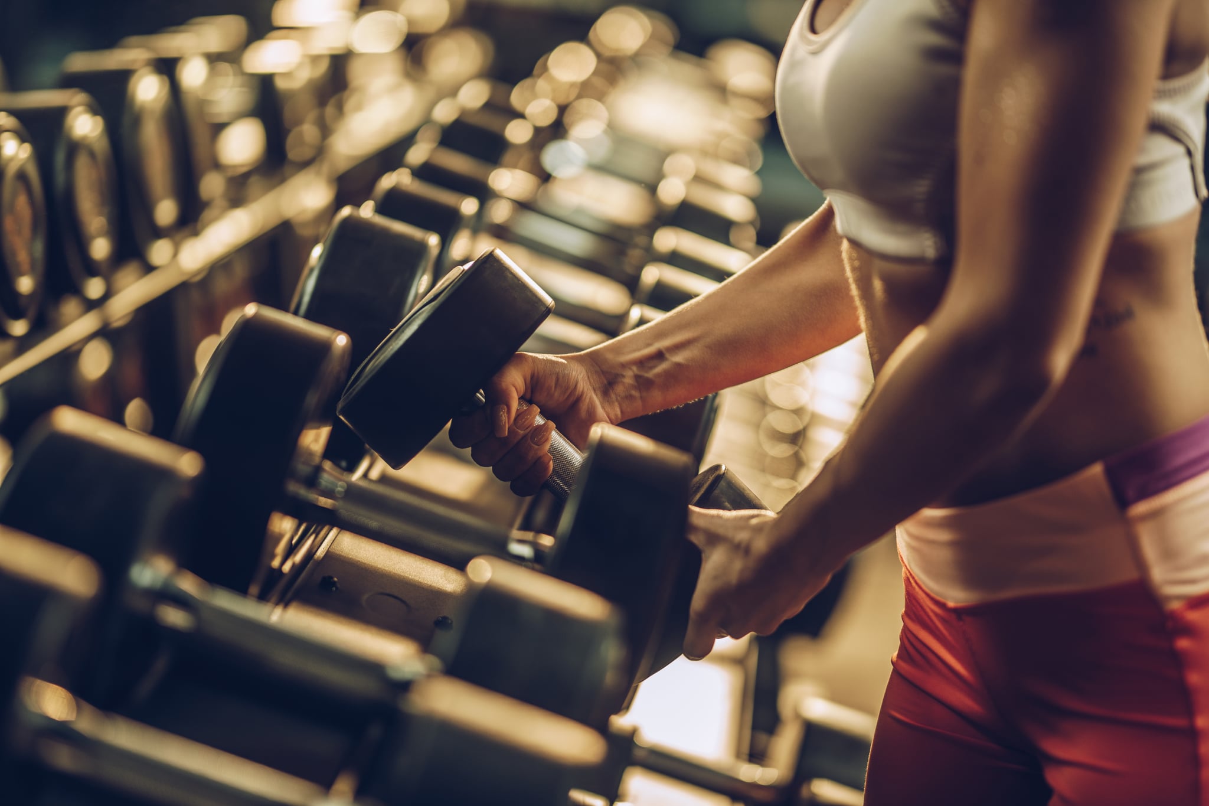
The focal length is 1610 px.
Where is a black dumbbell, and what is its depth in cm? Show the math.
Position in the image: (464, 627)
Endpoints: (10, 477), (624, 681)
Span in pixels = √((624 − 10)² + (681 − 477)²) = 647 px
True span ≈ 32.0 cm
Distance from the camera = focal length × true span / span in pixels = 1610 × 32.0 / 647 = 79.6 cm
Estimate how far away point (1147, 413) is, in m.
0.816
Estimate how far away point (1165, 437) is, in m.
0.814
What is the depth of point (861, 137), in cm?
81.4
